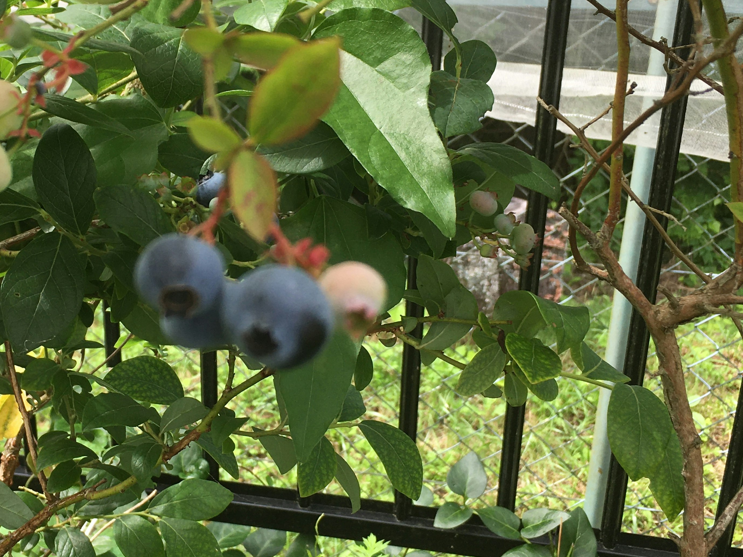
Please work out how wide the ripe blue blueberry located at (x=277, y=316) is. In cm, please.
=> 1.5 centimeters
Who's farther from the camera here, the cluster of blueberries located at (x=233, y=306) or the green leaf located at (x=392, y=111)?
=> The green leaf
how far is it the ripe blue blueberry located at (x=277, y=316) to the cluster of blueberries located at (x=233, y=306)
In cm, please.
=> 0.9 centimeters
